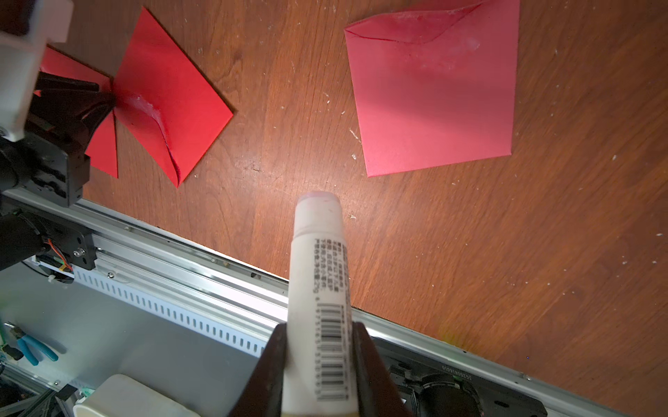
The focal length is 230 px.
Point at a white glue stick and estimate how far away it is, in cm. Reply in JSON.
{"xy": [318, 374], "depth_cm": 6.7}
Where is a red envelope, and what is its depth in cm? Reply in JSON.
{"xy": [435, 61], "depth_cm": 16.5}
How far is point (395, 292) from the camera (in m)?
0.247
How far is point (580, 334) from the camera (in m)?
0.216
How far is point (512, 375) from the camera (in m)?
0.253
